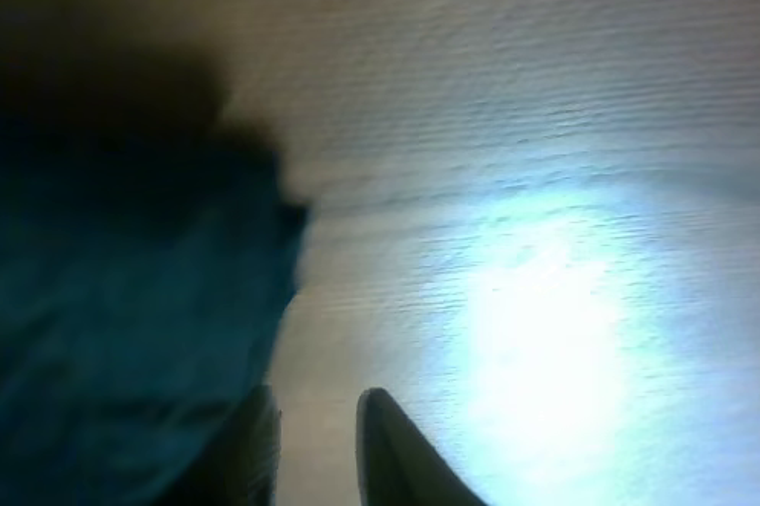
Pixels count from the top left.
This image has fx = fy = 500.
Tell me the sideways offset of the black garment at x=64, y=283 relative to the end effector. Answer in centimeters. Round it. Left by 8 centimetres.
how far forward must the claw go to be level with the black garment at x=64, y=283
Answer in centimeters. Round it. About 7 centimetres.
